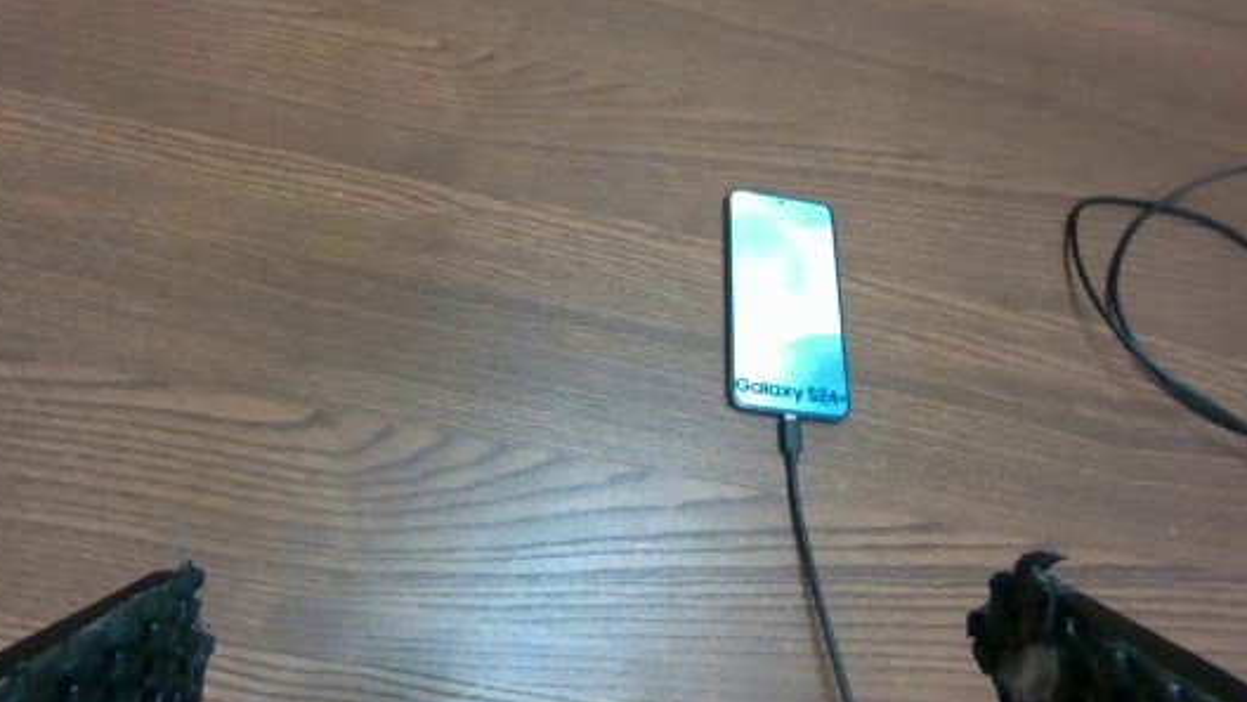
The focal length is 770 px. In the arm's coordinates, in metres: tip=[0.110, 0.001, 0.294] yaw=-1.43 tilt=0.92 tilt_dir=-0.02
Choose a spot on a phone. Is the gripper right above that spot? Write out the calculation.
Phone: at (787, 343)
Going straight down, the gripper lands at: (436, 683)
Gap right in the picture ≈ 0.199 m
Gap up in the picture ≈ 0.195 m
Picture right, in the arm's axes = (cos(yaw), sin(yaw)) = (cos(-1.43), sin(-1.43)) = (0.140, -0.990)
Picture up, in the arm's axes = (-sin(yaw), cos(yaw)) = (0.990, 0.140)
Move = gap right × picture right + gap up × picture up = 0.199 × (0.140, -0.990) + 0.195 × (0.990, 0.140) = (0.221, -0.170) m
Goal = tip + move = (0.110, 0.001) + (0.221, -0.170) = (0.331, -0.169) m
Length of the move = √(0.221² + (-0.170)²) = 0.279 m
Lined up (within 0.02 m)? 0.279 ≥ 0.02, so no
